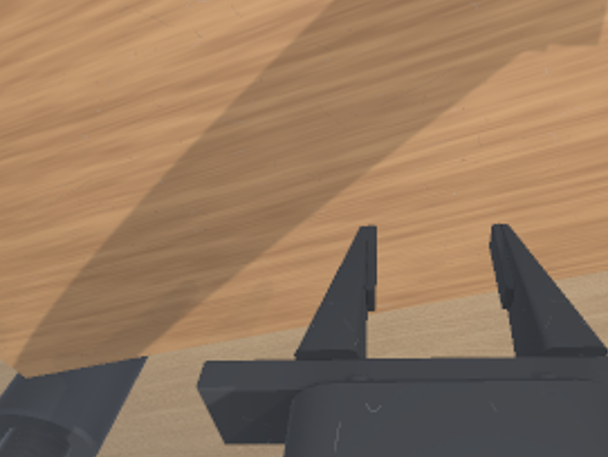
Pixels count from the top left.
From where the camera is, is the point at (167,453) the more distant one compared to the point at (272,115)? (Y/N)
Y
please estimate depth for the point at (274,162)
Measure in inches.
The point at (274,162) sits about 10.0 in away.
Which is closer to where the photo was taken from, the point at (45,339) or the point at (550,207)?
The point at (550,207), by the look of it.
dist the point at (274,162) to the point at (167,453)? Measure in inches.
roughly 80.4 in
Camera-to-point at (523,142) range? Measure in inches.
Its depth is about 8.5 in.
